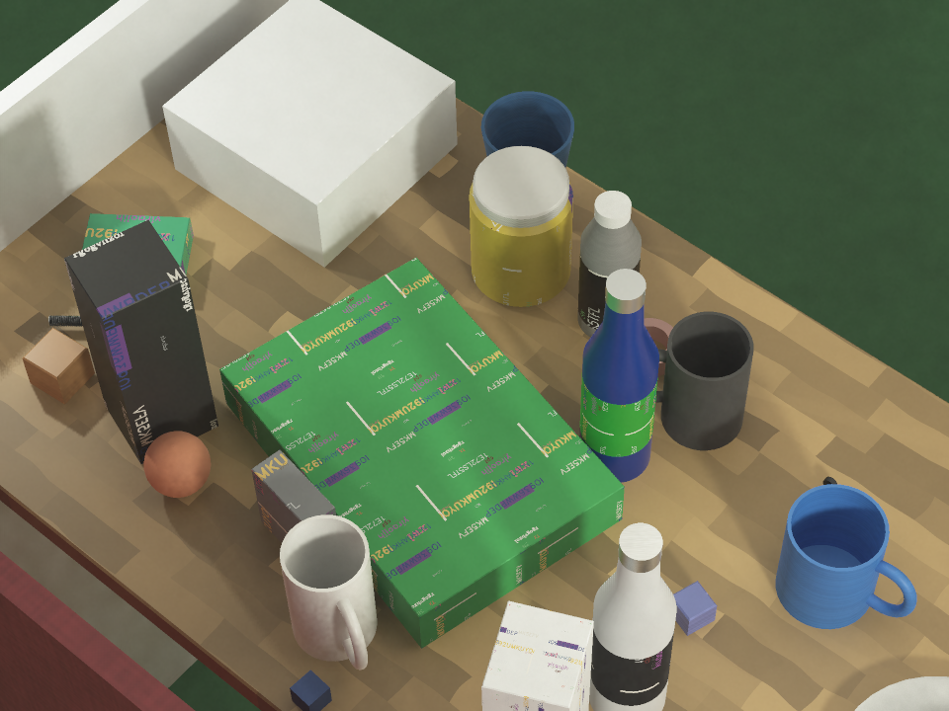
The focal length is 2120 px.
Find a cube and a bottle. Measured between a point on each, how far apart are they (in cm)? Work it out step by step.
Cube: at (694, 608), depth ≈ 166.1 cm
Bottle: at (605, 255), depth ≈ 175.4 cm
Difference in the image plane ≈ 28.8 cm
Depth difference = 175.4 - 166.1 = 9.3 cm
Distance = sqrt(difference in the image plane^2 + depth difference^2) = sqrt(28.8^2 + 9.3^2) = 30.3 cm
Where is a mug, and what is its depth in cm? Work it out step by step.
Position in the image: (336, 609)
Opposite edges: (287, 598), (373, 588)
Apparent size = sqrt((373 - 287)^2 + (598 - 588)^2) = 87 px
Real size ≈ 6.5 cm
Distance from the camera = focal length * real size / apparent size = 2120 * 6.5 / 87 = 158.4 cm
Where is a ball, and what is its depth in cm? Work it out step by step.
Position in the image: (177, 464)
Opposite edges: (143, 464), (210, 464)
Apparent size = 210 - 143 = 67 px
Real size ≈ 5.3 cm
Distance from the camera = focal length * real size / apparent size = 2120 * 5.3 / 67 = 167.7 cm
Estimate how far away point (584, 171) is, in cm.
317.0
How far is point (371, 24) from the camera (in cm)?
335.6
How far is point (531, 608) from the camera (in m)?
1.48
